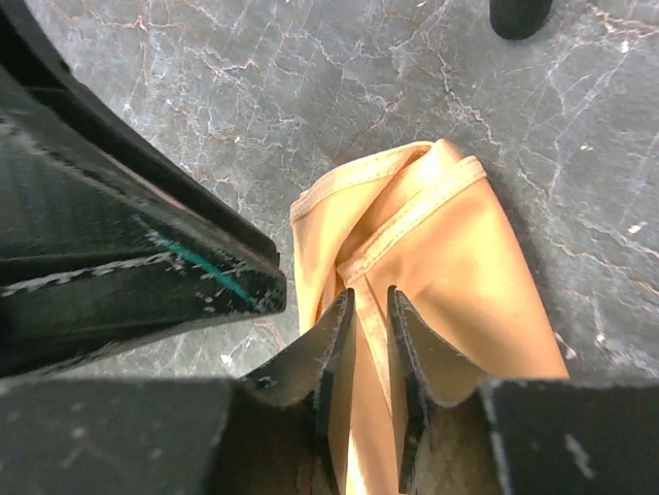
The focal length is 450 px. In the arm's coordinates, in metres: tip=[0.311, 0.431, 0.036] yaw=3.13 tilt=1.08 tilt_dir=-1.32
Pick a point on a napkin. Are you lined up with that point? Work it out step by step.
Napkin: pixel (446, 249)
Spot straight below the gripper: (400, 300)
Gap right in the picture ≈ 0.022 m
Gap up in the picture ≈ 0.017 m
Picture right, in the arm's axes = (cos(yaw), sin(yaw)) = (cos(3.13), sin(3.13)) = (-1.000, 0.012)
Picture up, in the arm's axes = (-sin(yaw), cos(yaw)) = (-0.012, -1.000)
Move = gap right × picture right + gap up × picture up = 0.022 × (-1.000, 0.012) + 0.017 × (-0.012, -1.000) = (-0.022, -0.017) m
Goal = tip + move = (0.311, 0.431) + (-0.022, -0.017) = (0.289, 0.414) m
Length of the move = √((-0.022)² + (-0.017)²) = 0.028 m
Lined up (within 0.02 m)? 0.028 ≥ 0.02, so no
